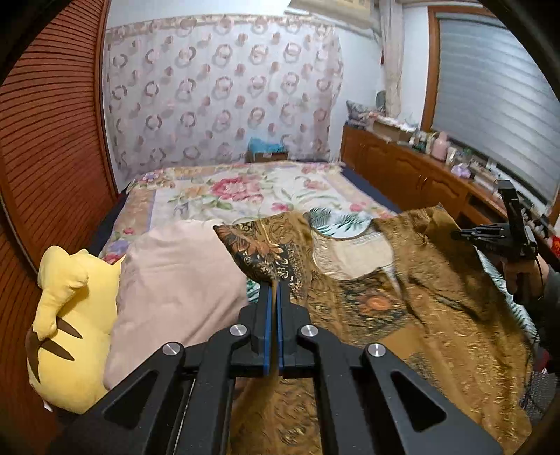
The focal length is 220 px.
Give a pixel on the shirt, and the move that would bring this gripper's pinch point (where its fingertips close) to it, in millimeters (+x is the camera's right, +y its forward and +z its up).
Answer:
(402, 297), offset (177, 122, -50)

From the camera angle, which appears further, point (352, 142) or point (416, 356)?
point (352, 142)

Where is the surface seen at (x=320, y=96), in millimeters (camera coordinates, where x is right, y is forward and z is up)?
(456, 1807, 1400)

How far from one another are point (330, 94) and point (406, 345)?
2.291 m

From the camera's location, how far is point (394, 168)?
5.139ft

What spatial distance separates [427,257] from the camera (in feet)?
1.065

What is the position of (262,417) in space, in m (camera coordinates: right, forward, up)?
(-0.010, 0.133, -0.152)

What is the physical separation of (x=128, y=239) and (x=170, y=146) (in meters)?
1.456

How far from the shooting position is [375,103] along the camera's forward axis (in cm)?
200.7

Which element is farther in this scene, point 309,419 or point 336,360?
point 309,419

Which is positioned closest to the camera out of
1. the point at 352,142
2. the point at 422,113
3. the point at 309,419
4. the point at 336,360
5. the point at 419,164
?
the point at 336,360

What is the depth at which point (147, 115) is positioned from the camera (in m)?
1.476

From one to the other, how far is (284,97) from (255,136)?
48.7 cm

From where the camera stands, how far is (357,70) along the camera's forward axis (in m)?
1.723

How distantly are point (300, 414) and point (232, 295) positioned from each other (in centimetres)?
13.7

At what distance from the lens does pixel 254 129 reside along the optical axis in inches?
73.54

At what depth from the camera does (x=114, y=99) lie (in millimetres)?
1251

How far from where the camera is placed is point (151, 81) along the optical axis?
1.292m
